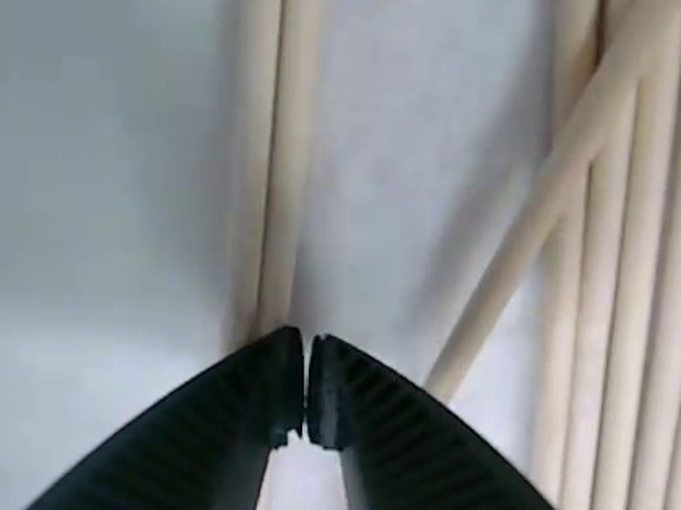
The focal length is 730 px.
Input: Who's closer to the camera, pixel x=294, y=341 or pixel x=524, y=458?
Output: Pixel x=294, y=341
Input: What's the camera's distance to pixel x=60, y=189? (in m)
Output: Approx. 0.123 m
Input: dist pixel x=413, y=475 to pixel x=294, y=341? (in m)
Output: Approx. 0.041 m
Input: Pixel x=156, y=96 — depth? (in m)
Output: Approx. 0.119 m
